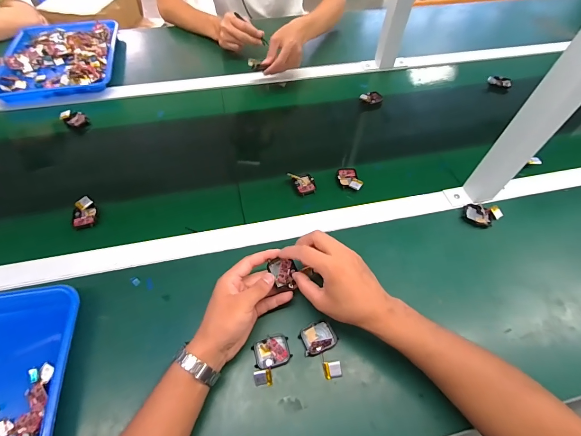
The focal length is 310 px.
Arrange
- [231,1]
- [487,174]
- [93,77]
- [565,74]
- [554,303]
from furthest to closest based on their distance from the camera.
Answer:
1. [231,1]
2. [93,77]
3. [487,174]
4. [554,303]
5. [565,74]

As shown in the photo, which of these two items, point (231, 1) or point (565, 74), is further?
point (231, 1)

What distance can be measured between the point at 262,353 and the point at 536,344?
36.9 centimetres

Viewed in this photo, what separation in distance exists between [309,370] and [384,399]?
9.7cm

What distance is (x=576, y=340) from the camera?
0.42m

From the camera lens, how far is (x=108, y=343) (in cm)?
39.6

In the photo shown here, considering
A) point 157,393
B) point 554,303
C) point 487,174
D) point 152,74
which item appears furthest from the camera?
point 152,74

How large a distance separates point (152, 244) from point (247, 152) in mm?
702

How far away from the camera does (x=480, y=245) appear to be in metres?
0.50

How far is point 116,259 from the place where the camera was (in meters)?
0.47

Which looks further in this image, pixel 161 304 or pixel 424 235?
pixel 424 235

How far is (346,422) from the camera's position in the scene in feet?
1.21

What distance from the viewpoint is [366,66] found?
2.489 feet

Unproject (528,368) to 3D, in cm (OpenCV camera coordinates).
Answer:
(31.2, 19.8, 40.4)

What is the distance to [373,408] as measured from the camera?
1.226 feet

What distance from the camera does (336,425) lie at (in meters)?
0.37

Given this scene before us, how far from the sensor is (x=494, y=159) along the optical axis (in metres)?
0.49

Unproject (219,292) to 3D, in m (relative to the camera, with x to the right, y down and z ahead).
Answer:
(-0.086, 0.090, 0.375)

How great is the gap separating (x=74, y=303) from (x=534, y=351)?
24.16 inches

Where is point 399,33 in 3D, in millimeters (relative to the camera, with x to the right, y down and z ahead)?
(246, -418, 697)

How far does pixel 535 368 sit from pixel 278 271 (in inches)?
14.17

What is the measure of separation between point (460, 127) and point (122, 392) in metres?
0.85

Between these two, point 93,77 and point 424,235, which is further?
point 93,77
